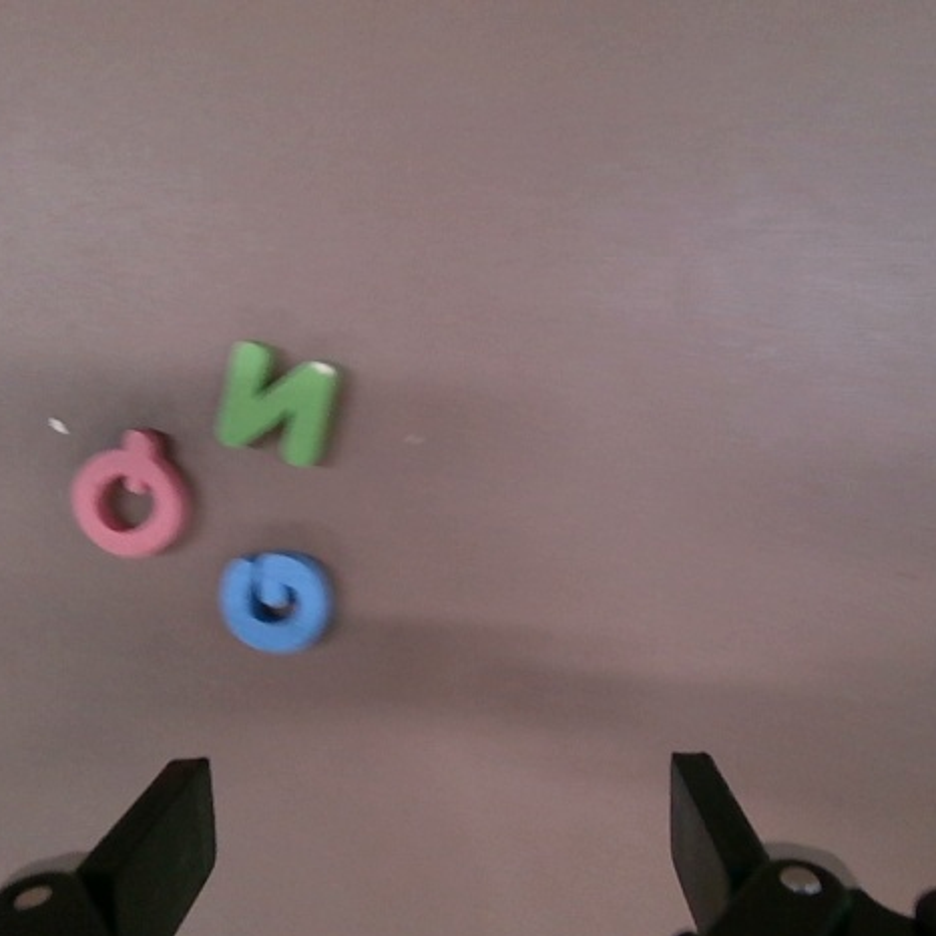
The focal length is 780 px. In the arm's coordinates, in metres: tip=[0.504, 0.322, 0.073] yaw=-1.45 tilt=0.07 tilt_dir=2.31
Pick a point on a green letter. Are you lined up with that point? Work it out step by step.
Green letter: at (258, 402)
Going straight down, the gripper lands at: (470, 637)
Error right in the image: about -0.060 m
Error up in the image: about 0.073 m
Image right, in the arm's axes = (cos(yaw), sin(yaw)) = (cos(-1.45), sin(-1.45)) = (0.121, -0.993)
Image up, in the arm's axes = (-sin(yaw), cos(yaw)) = (0.993, 0.121)
Move = error right * image right + error up * image up = -0.060 * (0.121, -0.993) + 0.073 * (0.993, 0.121) = (0.065, 0.068) m
New position = tip + move = (0.504, 0.322) + (0.065, 0.068) = (0.569, 0.390) m
Distance to move = sqrt(0.065^2 + 0.068^2) = 0.094 m
Lined up (within 0.02 m)? 0.094 >= 0.02, so no
